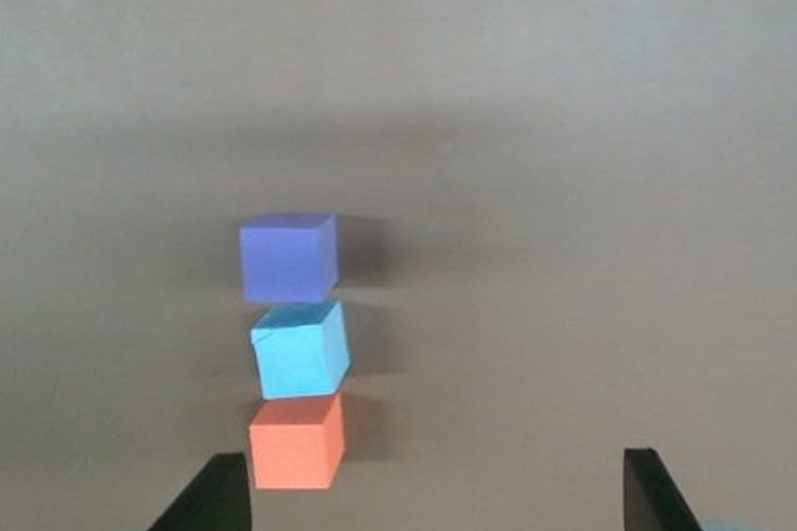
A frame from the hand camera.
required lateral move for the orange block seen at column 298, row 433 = left
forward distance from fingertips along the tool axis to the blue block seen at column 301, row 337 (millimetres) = 340
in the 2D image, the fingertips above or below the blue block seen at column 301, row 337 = below
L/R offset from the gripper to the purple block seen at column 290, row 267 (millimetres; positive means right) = -133
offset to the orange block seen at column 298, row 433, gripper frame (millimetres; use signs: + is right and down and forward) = [-137, 153, 353]
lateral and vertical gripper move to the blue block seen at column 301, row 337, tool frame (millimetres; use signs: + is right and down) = [-128, 66]
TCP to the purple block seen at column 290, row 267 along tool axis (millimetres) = 334
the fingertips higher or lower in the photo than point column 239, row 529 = higher
